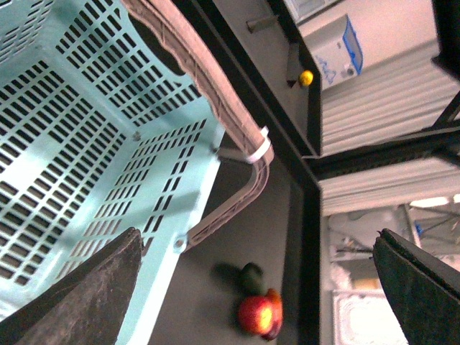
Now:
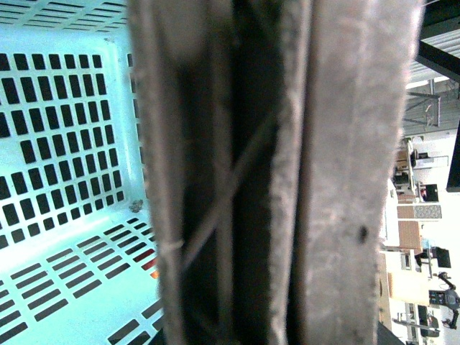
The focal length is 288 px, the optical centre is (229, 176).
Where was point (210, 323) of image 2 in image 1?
moved
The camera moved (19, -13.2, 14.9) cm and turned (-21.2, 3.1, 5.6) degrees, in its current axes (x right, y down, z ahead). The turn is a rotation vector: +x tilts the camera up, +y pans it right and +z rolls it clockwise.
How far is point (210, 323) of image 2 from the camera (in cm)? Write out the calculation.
In image 1: it moved, so can't triangulate
Estimated depth: about 6.1 cm
